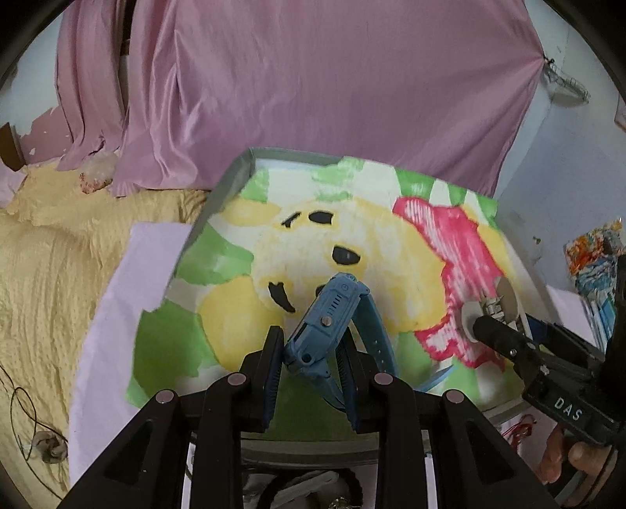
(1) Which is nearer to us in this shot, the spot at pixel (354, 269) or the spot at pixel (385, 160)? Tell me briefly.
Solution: Going with the spot at pixel (354, 269).
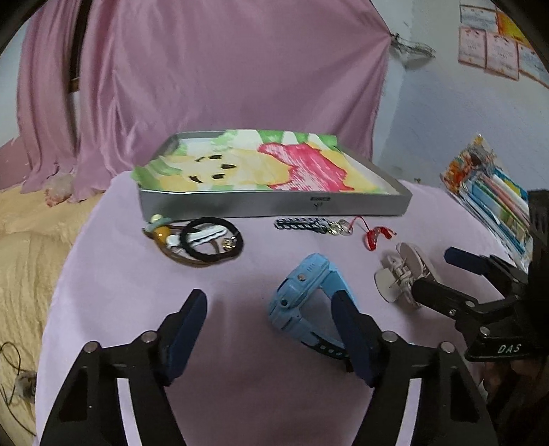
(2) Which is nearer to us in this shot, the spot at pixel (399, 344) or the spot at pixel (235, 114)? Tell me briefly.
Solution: Going with the spot at pixel (399, 344).
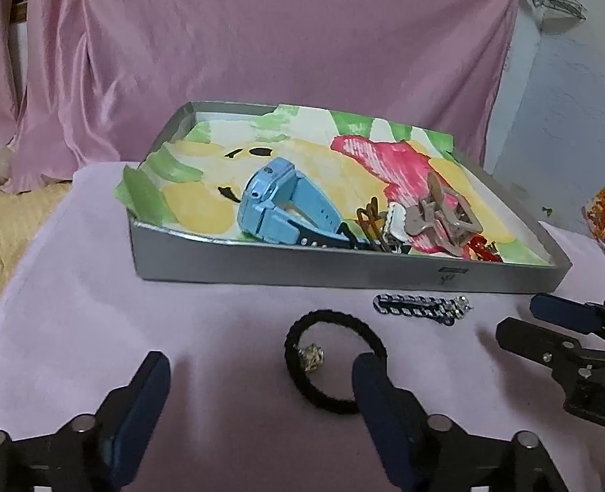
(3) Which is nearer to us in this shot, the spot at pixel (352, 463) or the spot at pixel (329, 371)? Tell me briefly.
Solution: Going with the spot at pixel (352, 463).
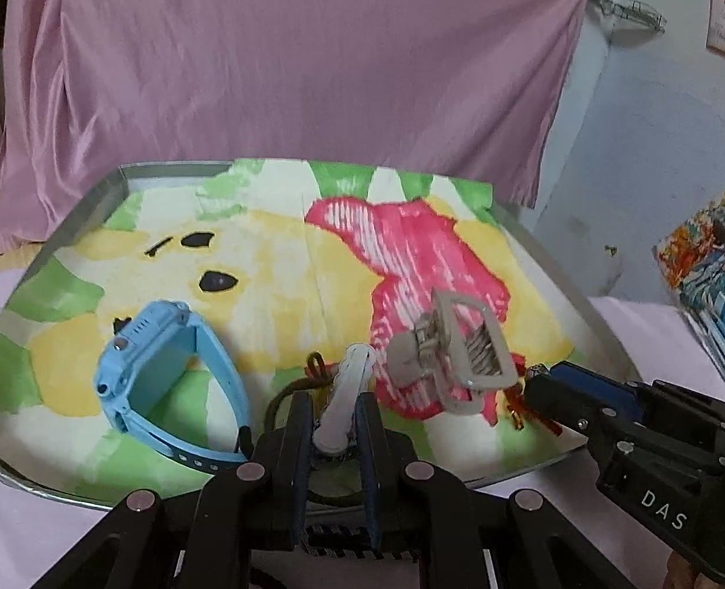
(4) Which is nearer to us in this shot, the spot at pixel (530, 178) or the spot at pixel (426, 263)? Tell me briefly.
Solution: Going with the spot at pixel (426, 263).
